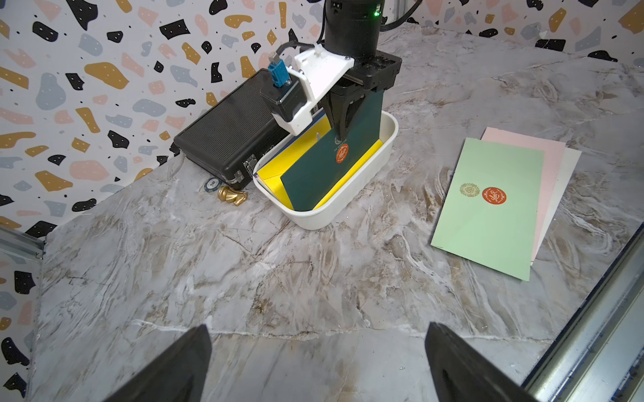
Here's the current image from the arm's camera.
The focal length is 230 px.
Figure out the distance from the fingertips to the dark green envelope at <316, 172>. No need to be exact. Write numbers in words.
Twenty-four centimetres
How far is the orange seal at <493, 194> laterally from where the fingertips are? No need to be exact. Write numbers in words.
Right twenty-six centimetres
How far away along the pointing direction is the orange seal at <493, 194> from the gripper fingertips? No need to be exact. Write numbers in words.
Twenty-five centimetres
